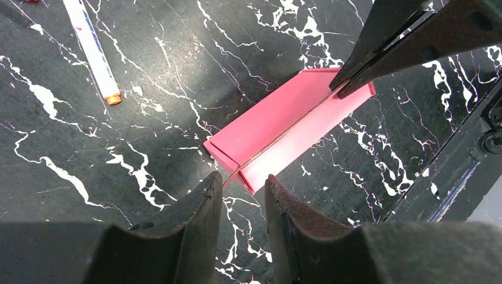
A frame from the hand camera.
> the depth at the white stick? No need to be exact.
0.19 meters
> How far do I shift left or right to line up with the white stick? No need to be exact.
0.13 meters left
